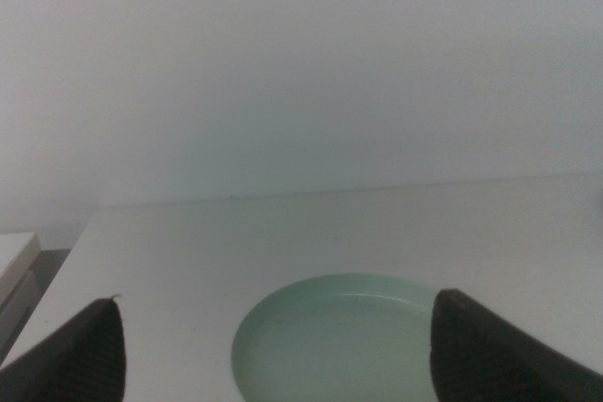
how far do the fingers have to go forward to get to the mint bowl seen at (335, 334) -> approximately 23.9 centimetres
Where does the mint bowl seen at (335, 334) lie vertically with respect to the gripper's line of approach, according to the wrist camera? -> down: 17.1 centimetres
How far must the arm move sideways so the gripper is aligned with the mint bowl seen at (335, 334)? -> right: 5.5 centimetres
